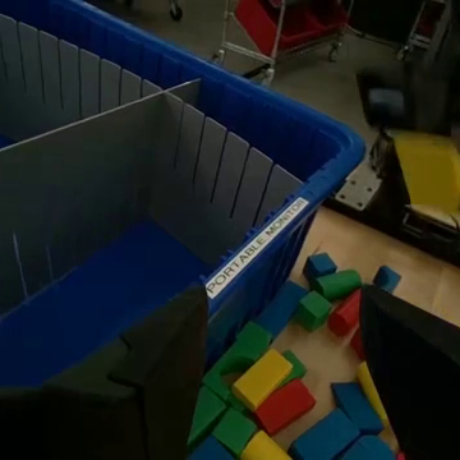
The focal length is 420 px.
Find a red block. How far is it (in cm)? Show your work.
Pixel: (290, 401)
Endpoints: (274, 393), (293, 420)
Apparent span = sqrt((293 - 274)^2 + (420 - 393)^2) = 33 px
Real span: about 3.0 cm
Depth = focal length * real span / apparent span = 420 * 3.0 / 33 = 38.2 cm
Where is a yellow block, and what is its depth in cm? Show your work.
Pixel: (270, 369)
Endpoints: (250, 367), (273, 390)
Apparent span = sqrt((273 - 250)^2 + (390 - 367)^2) = 33 px
Real span: about 3.0 cm
Depth = focal length * real span / apparent span = 420 * 3.0 / 33 = 38.2 cm
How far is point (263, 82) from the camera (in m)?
3.131
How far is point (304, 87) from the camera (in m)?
3.189
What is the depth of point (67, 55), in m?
0.494
